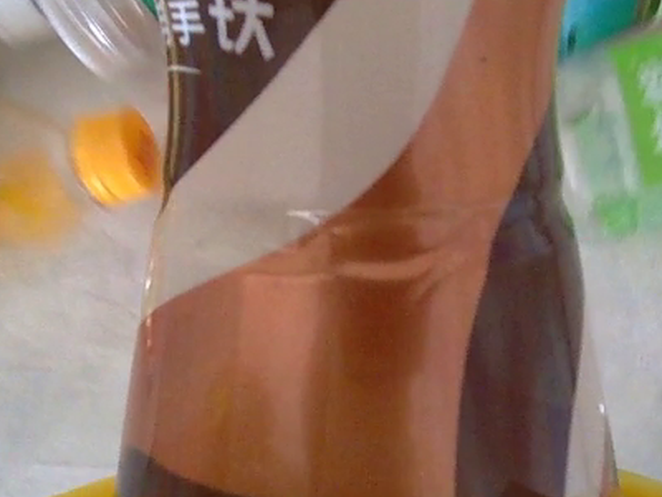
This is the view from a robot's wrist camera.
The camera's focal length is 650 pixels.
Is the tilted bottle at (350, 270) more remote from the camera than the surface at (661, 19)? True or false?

false

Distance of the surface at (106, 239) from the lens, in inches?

10.1 inches

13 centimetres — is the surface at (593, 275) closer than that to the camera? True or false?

false

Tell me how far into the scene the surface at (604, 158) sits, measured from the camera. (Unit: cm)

18.3 centimetres

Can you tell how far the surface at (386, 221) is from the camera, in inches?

2.2 inches

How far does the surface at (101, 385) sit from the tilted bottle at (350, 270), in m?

0.226 metres

